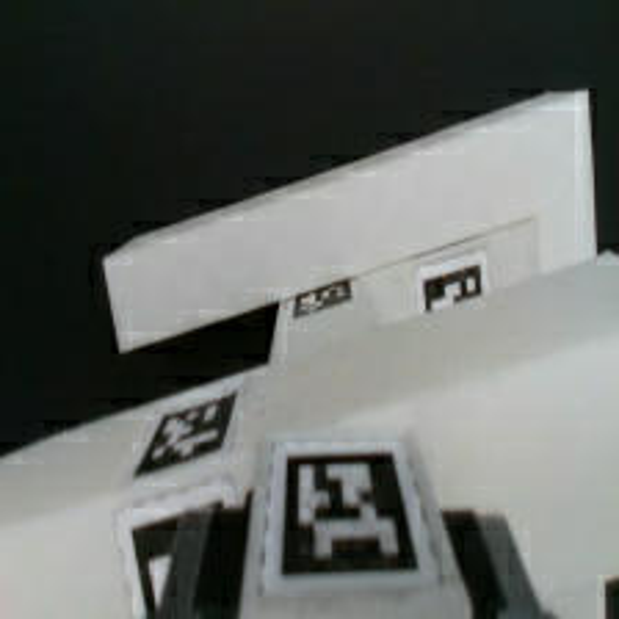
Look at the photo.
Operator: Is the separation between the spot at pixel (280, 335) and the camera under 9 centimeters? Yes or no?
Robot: no
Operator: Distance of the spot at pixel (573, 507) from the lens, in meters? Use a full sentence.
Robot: Seen from the camera, the spot at pixel (573, 507) lies at a depth of 0.089 meters.
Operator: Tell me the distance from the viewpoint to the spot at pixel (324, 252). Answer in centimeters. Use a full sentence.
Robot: The camera sees the spot at pixel (324, 252) at a depth of 15.6 centimeters.
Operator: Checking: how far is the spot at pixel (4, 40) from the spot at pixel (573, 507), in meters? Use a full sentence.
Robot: A straight line from the spot at pixel (4, 40) to the spot at pixel (573, 507) would be 0.214 meters long.
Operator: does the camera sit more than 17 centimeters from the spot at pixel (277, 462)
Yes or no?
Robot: no
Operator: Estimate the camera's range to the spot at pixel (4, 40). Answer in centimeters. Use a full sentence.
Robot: The distance from the camera to the spot at pixel (4, 40) is 17.5 centimeters.
